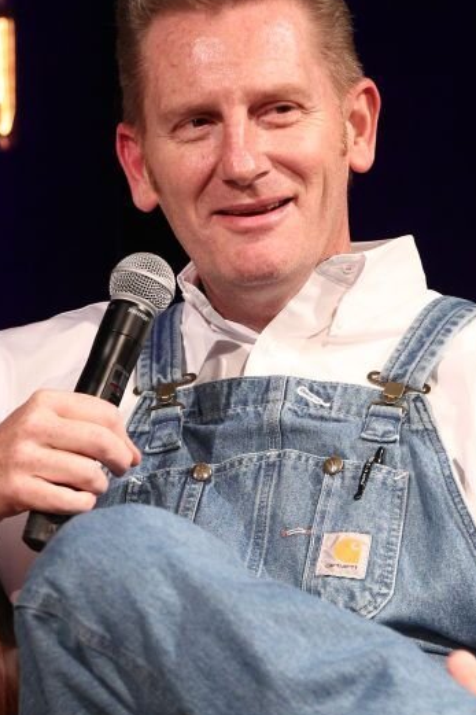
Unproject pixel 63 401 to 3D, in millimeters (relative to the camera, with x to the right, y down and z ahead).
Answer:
(-174, 44, 3868)

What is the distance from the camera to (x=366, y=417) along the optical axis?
4203 mm

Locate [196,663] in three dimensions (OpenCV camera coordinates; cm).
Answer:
(-3, 23, 289)

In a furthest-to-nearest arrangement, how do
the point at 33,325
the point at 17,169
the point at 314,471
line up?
the point at 17,169
the point at 33,325
the point at 314,471

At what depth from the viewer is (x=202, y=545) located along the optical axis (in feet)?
9.83

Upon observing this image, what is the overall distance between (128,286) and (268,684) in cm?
113

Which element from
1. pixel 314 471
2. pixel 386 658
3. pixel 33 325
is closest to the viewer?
pixel 386 658

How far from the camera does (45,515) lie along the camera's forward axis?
384 centimetres

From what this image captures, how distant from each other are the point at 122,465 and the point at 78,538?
2.54 ft

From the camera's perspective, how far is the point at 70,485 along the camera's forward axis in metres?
3.87

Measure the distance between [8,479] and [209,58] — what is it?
0.79m

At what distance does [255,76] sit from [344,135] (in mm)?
242

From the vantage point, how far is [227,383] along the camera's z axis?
433 centimetres

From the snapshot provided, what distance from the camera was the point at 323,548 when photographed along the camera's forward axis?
4.04 metres

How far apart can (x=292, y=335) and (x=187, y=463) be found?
0.67 feet

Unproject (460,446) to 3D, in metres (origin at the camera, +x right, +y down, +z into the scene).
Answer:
(0.24, 0.10, 4.16)

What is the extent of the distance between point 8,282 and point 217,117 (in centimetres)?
229

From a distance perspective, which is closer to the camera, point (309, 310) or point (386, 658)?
point (386, 658)

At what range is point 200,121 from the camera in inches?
179

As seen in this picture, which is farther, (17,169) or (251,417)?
(17,169)

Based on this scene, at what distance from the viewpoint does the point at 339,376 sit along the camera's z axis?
4.29 metres

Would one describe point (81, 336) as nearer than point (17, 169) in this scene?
Yes

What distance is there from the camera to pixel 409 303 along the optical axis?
14.5 ft
